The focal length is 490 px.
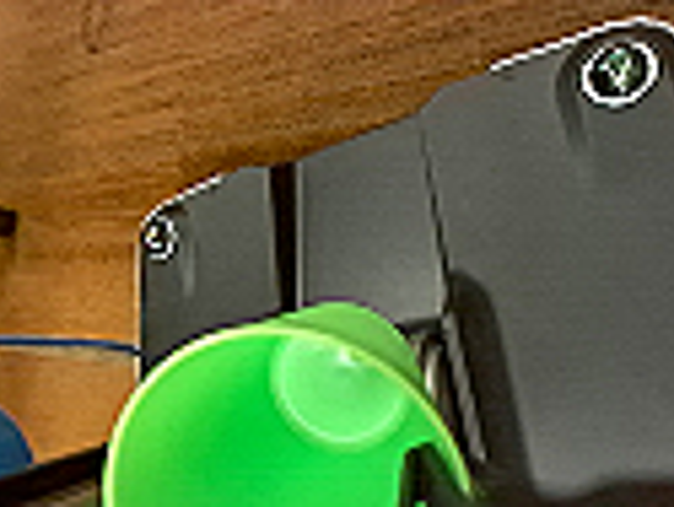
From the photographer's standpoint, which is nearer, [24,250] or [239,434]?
[239,434]

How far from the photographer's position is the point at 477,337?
0.405 metres

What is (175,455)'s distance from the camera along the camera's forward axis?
5.60 inches

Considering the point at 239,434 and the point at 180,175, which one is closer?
the point at 239,434

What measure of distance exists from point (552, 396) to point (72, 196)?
3.448ft

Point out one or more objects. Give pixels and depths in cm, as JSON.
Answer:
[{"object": "shiny green plastic bowl", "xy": [293, 407], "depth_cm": 18.3}]

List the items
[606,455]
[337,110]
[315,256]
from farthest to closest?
[337,110] → [315,256] → [606,455]

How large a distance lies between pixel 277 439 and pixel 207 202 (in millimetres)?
491

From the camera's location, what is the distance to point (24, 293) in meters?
1.135

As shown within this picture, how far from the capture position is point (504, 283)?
0.406 metres

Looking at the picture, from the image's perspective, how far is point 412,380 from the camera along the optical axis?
0.418 feet

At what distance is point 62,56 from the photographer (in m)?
1.081

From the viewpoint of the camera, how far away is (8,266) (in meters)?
1.205

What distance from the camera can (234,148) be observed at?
2.961ft

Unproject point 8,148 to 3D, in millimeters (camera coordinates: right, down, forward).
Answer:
(-772, -248, 1192)

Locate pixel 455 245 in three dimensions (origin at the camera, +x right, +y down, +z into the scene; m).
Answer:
(0.107, -0.007, 0.433)

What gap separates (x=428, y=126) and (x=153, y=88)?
70.1cm

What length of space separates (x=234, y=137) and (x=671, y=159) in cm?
71.5
